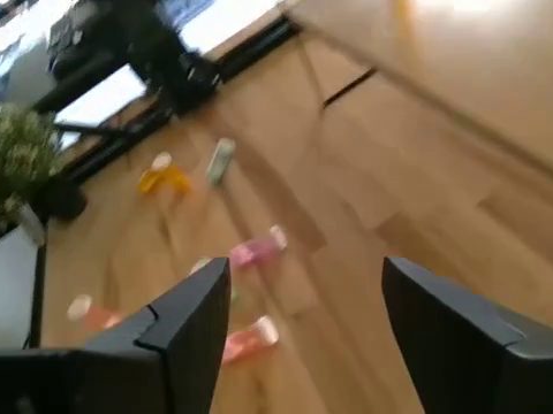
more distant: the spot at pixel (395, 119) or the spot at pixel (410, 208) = The spot at pixel (395, 119).
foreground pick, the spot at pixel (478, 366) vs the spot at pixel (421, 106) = The spot at pixel (478, 366).
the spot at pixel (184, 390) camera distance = 6.6 cm.
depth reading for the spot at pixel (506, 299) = 31.1 cm.
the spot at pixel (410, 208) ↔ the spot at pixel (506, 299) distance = 12.6 cm.
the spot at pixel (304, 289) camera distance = 39.3 cm.
